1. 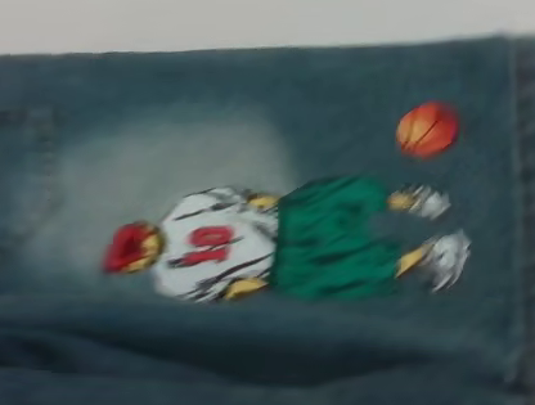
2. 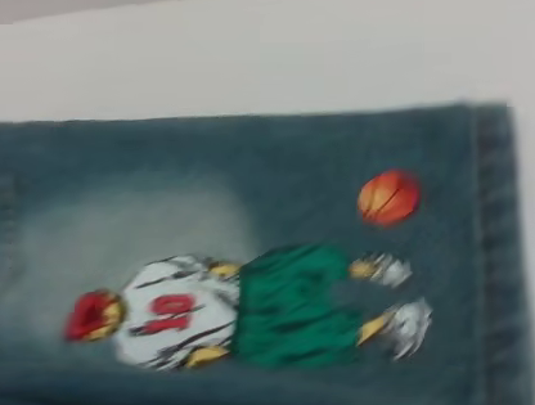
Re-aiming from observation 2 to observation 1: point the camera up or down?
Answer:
down
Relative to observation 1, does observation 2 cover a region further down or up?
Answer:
up
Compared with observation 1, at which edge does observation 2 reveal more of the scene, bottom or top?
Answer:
top
